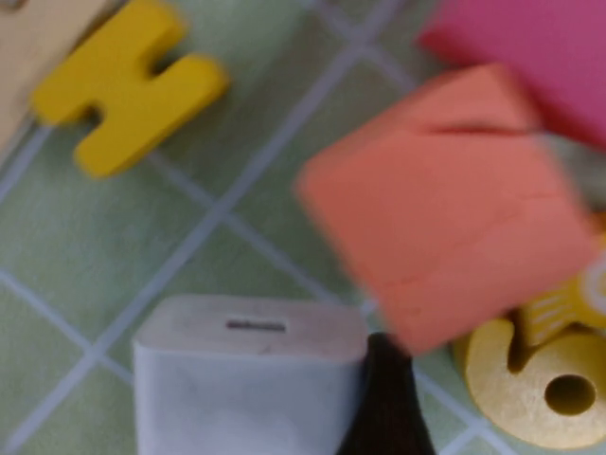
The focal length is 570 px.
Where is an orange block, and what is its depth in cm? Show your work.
Location: (445, 199)
Endpoints: (353, 275), (545, 149)
Apparent size = √((545 − 353)² + (275 − 149)²) = 230 px
Actual size ≈ 3.5 cm
Depth = focal length × actual size / apparent size = 570 × 3.5 / 230 = 8.7 cm
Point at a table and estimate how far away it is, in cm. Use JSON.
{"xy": [114, 236], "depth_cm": 13.4}
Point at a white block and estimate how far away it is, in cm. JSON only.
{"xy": [247, 379], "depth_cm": 10.1}
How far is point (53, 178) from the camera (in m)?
0.133
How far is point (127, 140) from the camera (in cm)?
11.1
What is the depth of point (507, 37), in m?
0.086
